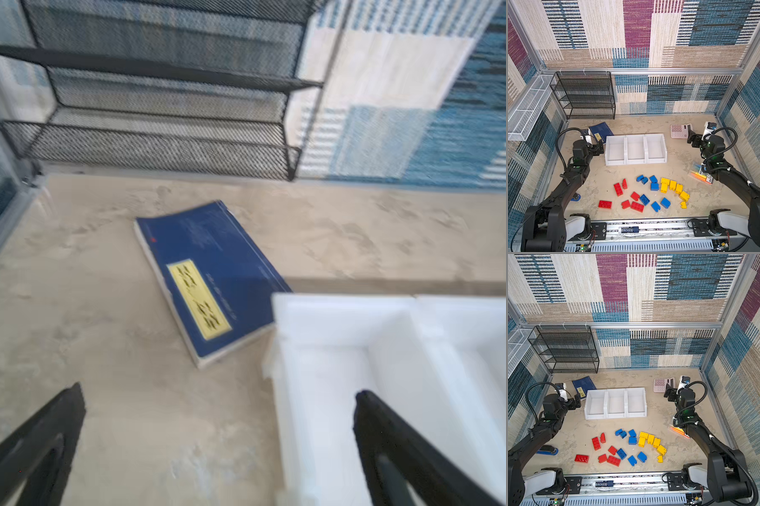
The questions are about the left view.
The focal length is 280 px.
[request] Along the approach direction, how far is the blue book at (214, 271) past the fingertips? Round it. Say it as you would aloud.
[reply] Twenty-one centimetres
